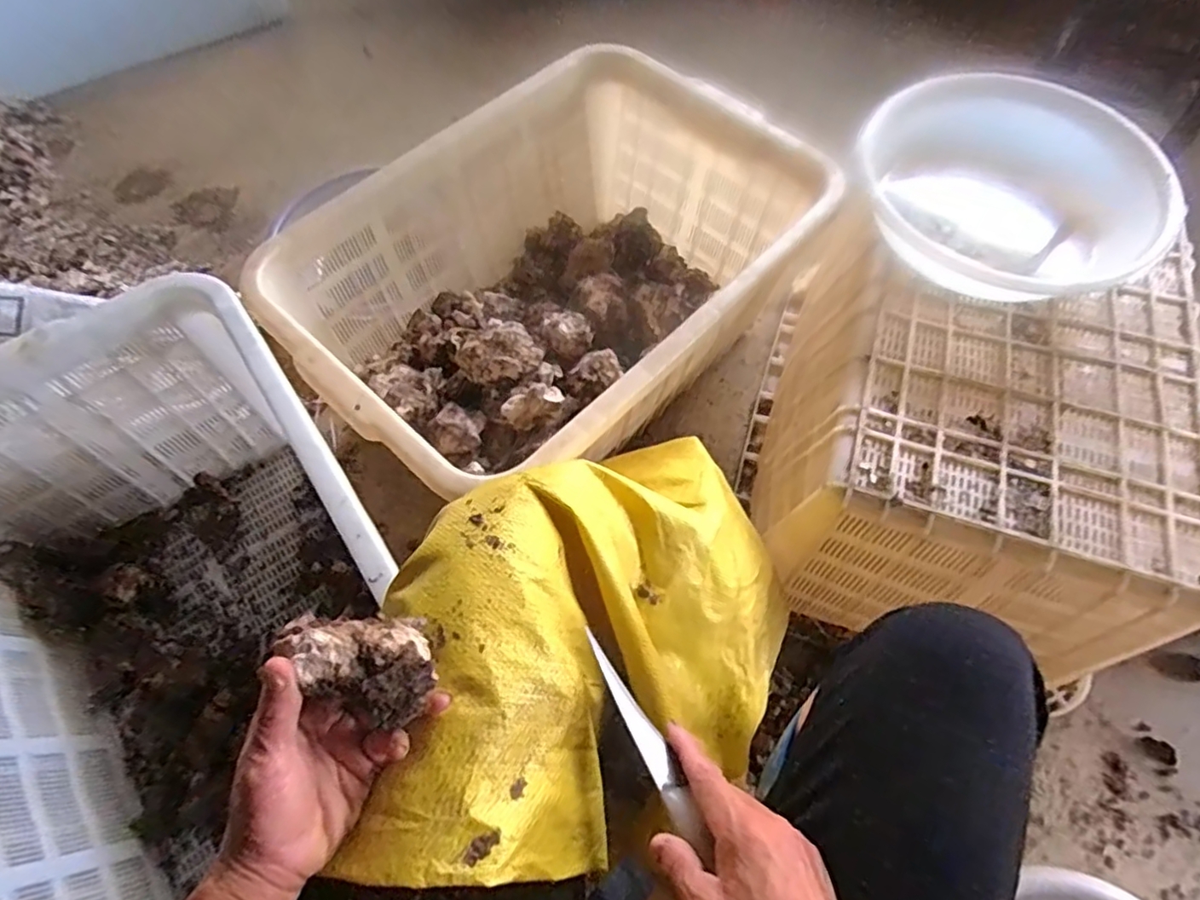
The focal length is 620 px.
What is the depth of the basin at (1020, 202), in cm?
69.1
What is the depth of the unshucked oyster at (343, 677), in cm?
35.2
